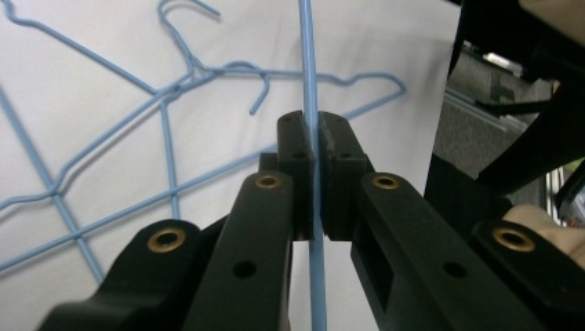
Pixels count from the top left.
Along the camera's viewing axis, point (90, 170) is 22.1 cm out.
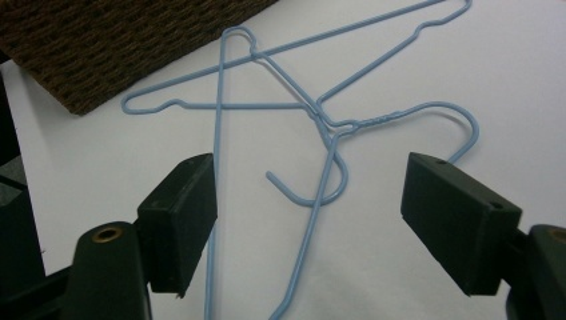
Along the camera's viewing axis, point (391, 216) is 19.0 cm out.
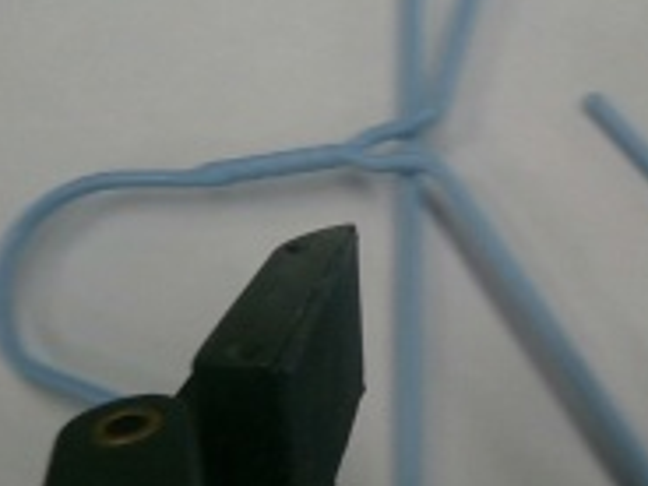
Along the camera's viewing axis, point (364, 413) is 16.0 cm out.
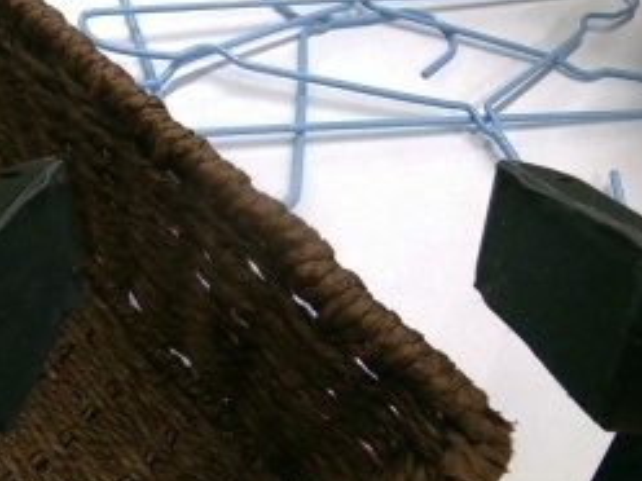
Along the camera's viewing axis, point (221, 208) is 11.6 cm out.
